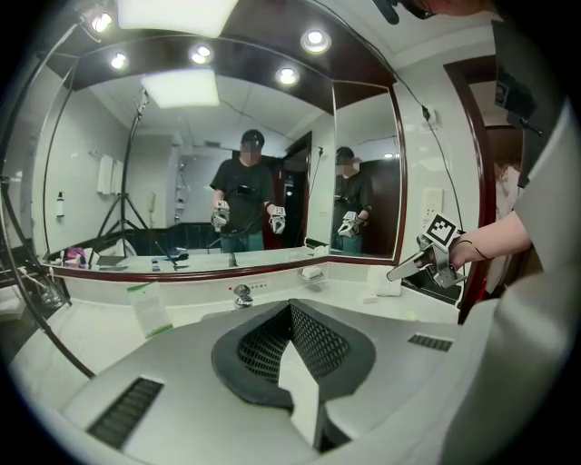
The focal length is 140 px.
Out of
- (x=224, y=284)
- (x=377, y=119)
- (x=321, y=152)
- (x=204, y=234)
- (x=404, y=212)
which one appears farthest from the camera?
(x=204, y=234)

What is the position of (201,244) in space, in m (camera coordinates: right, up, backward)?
(-1.525, -0.262, -2.215)

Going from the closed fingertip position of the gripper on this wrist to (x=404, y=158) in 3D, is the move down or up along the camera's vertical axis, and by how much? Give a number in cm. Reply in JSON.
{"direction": "up", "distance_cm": 42.2}

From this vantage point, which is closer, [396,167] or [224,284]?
[224,284]

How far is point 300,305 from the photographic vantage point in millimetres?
96

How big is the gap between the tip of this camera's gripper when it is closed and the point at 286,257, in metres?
0.920

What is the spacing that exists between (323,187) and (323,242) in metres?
0.455

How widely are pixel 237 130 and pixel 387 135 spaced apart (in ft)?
5.404

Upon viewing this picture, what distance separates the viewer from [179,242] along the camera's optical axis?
1.922 m

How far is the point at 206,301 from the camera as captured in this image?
419 millimetres

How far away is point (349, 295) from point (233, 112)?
5.997ft

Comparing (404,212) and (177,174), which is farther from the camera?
(177,174)

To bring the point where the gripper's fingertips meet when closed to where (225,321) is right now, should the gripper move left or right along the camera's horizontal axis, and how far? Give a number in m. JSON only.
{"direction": "left", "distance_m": 0.046}

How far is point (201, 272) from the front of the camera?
409mm

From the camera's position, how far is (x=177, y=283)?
36.6 cm

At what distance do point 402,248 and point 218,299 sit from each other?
872 millimetres

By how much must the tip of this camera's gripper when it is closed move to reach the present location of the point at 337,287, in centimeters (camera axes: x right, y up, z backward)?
(23.0, -22.1, -49.7)

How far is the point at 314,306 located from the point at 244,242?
42.20 inches

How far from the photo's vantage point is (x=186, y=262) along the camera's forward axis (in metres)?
0.747

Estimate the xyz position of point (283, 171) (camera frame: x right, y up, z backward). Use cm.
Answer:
(-5.3, 84.6, -187.4)

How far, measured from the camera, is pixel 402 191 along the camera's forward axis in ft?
1.831

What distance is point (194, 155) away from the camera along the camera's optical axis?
5.988ft

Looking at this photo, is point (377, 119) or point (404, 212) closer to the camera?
point (404, 212)

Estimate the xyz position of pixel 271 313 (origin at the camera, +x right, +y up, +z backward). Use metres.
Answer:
(-0.011, -0.058, -0.086)

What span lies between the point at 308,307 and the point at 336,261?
621 millimetres

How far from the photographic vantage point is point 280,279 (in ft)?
1.806

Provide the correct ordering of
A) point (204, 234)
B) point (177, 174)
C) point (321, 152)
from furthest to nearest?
point (204, 234)
point (177, 174)
point (321, 152)
